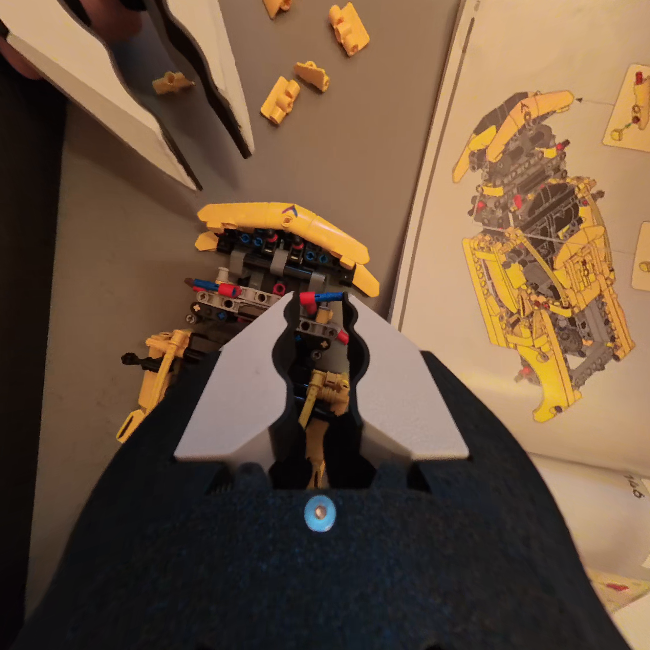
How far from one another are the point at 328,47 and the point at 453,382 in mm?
208

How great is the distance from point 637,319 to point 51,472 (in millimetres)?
419

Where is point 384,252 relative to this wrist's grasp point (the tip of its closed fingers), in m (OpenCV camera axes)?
(0.040, -0.032, 0.027)

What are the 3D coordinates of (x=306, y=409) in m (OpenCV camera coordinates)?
(-0.010, 0.045, 0.143)

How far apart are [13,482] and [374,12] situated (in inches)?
16.08

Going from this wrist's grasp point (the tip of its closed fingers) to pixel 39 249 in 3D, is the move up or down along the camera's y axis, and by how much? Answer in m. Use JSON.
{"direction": "up", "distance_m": 0.036}

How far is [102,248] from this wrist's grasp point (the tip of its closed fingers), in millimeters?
166

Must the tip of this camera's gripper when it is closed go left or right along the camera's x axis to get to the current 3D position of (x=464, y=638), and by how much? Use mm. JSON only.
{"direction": "right", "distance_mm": 20}

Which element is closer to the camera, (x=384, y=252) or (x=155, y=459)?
(x=155, y=459)

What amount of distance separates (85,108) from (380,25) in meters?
0.168

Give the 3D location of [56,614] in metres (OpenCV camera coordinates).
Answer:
(-0.041, 0.044, 0.042)

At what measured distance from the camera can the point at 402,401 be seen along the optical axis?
0.076 meters

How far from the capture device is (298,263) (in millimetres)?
159

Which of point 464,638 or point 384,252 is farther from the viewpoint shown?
point 384,252

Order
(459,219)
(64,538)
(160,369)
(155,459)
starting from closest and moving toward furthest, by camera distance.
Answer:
(155,459), (160,369), (459,219), (64,538)

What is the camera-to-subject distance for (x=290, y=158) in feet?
0.578

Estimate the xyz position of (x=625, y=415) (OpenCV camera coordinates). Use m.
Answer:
(0.166, 0.050, 0.150)

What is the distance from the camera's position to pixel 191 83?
171mm

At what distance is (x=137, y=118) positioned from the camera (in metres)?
0.104

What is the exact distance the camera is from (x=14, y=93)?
6.50 inches

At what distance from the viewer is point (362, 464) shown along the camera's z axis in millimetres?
164

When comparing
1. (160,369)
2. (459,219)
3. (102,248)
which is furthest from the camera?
(102,248)

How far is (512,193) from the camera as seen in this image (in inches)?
6.49

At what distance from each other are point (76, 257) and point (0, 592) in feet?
0.903

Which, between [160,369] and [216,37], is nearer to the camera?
[216,37]

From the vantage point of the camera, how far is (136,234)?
0.190 metres

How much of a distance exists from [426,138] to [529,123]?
0.058m
